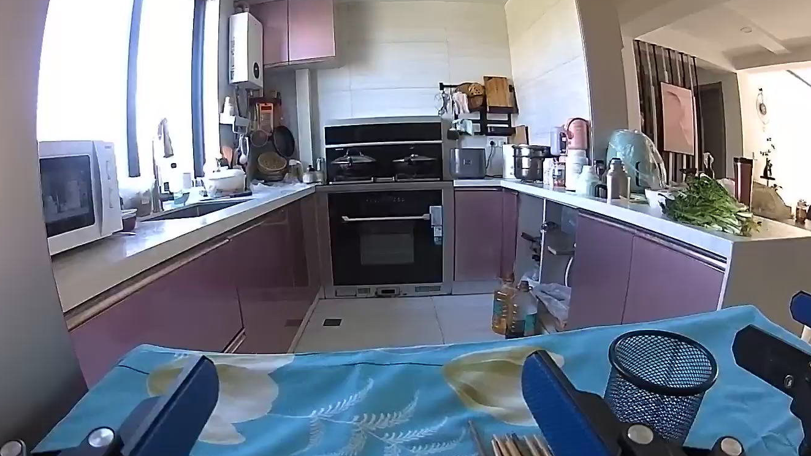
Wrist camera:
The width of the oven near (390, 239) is 3 feet.
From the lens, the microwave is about 2 feet away.
